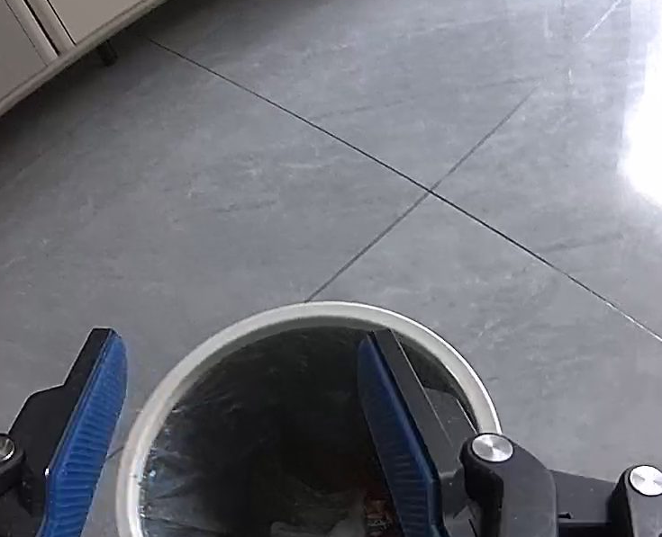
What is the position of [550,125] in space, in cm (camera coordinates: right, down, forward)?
(35.7, -21.5, 81.6)

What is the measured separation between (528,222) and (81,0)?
1073 mm

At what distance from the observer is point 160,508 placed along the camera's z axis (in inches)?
14.10

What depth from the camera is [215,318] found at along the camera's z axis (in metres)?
0.75

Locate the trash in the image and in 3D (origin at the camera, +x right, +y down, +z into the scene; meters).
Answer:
(324, 535), at (0.002, 0.246, 0.469)

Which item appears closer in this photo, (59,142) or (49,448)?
(49,448)

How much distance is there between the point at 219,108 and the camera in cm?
105.1

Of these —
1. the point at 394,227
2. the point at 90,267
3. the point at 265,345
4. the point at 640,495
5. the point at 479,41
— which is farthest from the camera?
the point at 479,41

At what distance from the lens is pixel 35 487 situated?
0.07 metres

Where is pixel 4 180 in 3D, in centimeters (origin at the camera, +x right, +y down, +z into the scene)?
(-74.9, -19.2, 110.8)

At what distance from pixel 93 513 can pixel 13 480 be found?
2.096ft

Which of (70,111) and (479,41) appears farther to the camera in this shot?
(70,111)

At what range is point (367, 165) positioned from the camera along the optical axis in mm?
860

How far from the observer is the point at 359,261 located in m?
0.75

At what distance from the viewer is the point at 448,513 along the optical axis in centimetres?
7.7

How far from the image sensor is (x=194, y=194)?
913 mm

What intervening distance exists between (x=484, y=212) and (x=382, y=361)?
0.68 meters

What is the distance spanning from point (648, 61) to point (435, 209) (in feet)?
1.74
